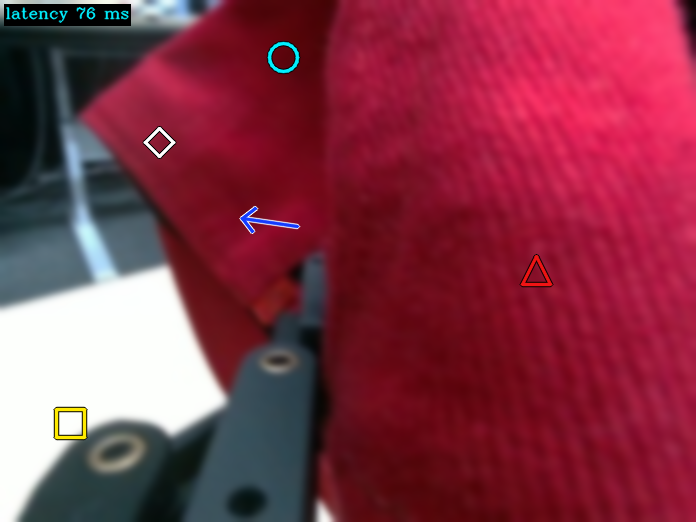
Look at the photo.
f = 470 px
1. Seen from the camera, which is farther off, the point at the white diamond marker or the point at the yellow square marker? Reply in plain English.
Comparing how far the point at the white diamond marker and the point at the yellow square marker are from the camera, the farther is the point at the yellow square marker.
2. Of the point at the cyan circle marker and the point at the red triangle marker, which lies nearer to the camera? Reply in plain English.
In the depth comparison of the point at the cyan circle marker and the point at the red triangle marker, the closer one is the point at the red triangle marker.
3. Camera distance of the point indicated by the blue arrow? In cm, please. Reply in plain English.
From where the picture was taken, the point indicated by the blue arrow is about 15.0 centimetres away.
